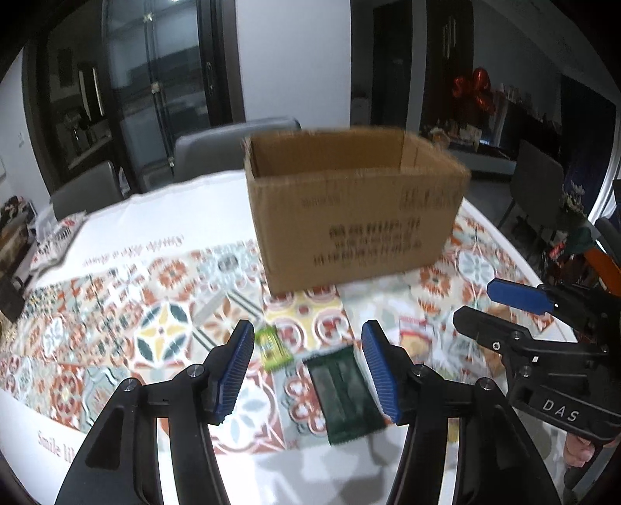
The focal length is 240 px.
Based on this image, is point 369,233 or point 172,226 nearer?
point 369,233

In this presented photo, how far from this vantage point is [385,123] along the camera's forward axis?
2.649 meters

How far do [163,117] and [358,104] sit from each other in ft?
8.975

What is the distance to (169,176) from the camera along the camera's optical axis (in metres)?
1.282

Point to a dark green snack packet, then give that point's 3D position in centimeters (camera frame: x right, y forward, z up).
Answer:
[346, 396], at (3.5, 19.1, -11.9)

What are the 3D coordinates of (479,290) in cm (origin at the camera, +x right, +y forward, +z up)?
(24.4, 27.4, -3.8)

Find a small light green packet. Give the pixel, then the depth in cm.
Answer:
[273,347], 22.6 cm

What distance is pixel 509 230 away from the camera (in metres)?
1.481

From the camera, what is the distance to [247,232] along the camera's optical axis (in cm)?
37.4

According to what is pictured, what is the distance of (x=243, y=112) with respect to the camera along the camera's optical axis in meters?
1.048

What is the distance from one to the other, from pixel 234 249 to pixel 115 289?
217 millimetres

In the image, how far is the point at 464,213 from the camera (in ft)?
1.330

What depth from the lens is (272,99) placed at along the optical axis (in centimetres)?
102.8

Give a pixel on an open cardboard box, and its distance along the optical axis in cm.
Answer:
[357,210], 20.8 cm

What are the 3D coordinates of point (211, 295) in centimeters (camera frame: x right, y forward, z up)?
(-12.3, 28.6, -4.0)

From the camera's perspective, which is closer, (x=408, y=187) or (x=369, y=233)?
(x=408, y=187)

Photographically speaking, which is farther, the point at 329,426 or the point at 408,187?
the point at 408,187

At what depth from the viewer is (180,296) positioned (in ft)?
0.938

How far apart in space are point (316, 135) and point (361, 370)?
0.285 metres

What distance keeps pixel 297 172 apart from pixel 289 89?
104.8 cm
